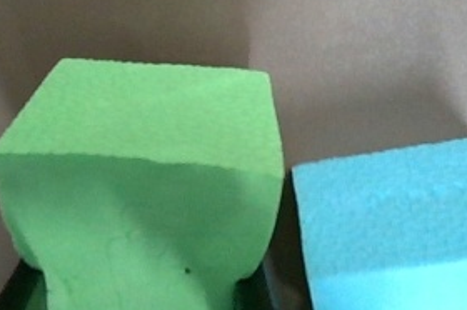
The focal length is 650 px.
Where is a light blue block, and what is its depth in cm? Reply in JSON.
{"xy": [429, 254], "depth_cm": 15.8}
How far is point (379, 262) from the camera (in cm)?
16.0
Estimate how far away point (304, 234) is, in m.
0.177
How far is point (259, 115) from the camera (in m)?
0.153
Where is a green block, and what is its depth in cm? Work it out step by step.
Position in the image: (139, 170)
Edges: (1, 203), (271, 233)
Span in the image = √((271 - 1)² + (233 - 203)²) = 272 px
Actual span ≈ 5.8 cm
Distance from the camera = focal length · actual span / span in the image = 650 · 5.8 / 272 = 13.9 cm
